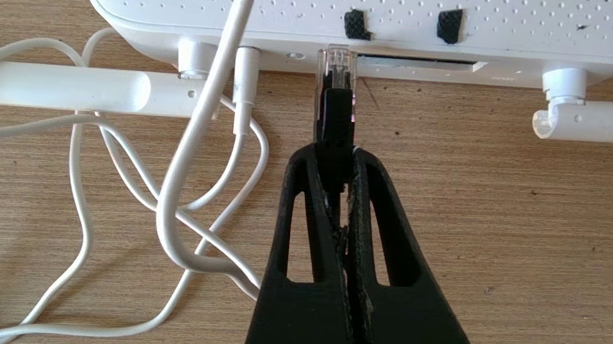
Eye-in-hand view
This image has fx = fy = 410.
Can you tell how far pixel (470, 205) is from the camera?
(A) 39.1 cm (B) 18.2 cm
(B) 18.2 cm
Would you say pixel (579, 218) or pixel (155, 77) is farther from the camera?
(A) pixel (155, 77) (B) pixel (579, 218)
(B) pixel (579, 218)
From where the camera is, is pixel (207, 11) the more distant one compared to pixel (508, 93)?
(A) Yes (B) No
(B) No
